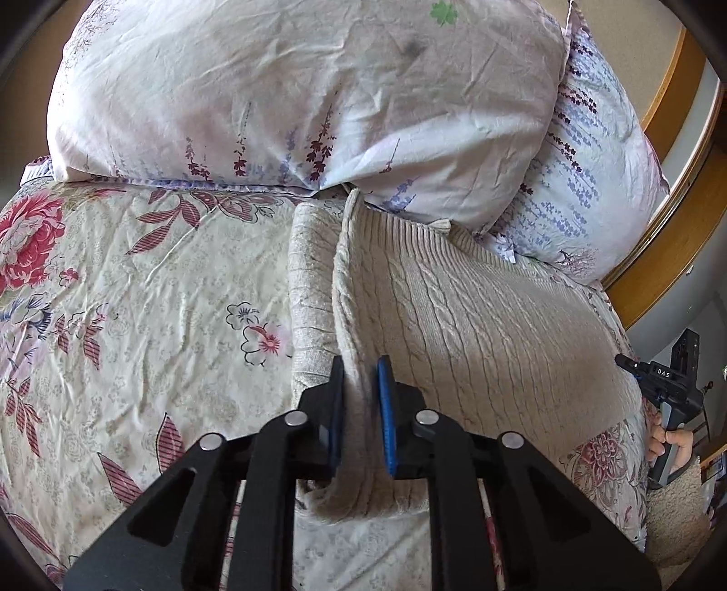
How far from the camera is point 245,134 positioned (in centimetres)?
15.8

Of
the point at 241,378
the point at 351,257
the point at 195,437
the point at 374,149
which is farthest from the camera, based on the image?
the point at 374,149

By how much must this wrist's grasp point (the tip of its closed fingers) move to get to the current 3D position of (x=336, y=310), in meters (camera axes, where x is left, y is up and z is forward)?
(0.012, 0.028, 0.007)

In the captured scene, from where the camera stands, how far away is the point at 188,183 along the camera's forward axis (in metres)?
0.19

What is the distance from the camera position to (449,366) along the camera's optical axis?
0.486 ft

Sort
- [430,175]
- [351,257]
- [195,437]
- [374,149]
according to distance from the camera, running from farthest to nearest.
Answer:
[430,175]
[374,149]
[351,257]
[195,437]

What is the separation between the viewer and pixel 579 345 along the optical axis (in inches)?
9.28

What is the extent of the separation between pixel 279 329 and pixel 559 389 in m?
0.21

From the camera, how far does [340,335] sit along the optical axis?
12.8 cm

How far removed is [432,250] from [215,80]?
21.4 cm

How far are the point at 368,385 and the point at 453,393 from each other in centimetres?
5.5

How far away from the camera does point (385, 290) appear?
17.3cm

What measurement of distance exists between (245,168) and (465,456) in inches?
8.77

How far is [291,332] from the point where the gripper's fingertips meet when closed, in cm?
4.8

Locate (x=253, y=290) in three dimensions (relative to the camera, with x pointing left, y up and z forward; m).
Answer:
(0.065, 0.004, 0.160)

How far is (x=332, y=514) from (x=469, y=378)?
0.343 ft

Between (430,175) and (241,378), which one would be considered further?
(430,175)

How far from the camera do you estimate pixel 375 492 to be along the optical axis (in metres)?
0.09

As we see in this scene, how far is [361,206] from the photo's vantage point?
21.8cm

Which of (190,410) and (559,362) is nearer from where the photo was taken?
(190,410)

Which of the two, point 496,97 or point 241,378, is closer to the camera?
point 241,378

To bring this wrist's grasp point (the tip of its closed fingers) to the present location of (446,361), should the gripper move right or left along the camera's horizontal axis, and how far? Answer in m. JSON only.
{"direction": "right", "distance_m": 0.048}

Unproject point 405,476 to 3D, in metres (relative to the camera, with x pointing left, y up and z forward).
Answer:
(-0.012, -0.050, 0.065)

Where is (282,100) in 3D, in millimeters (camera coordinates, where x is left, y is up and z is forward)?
(53, 130, 147)

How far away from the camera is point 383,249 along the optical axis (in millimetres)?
203

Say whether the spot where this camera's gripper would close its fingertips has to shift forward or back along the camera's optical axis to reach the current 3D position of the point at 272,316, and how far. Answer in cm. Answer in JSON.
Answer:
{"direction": "forward", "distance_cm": 2.4}

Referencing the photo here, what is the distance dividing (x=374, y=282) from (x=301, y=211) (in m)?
0.07
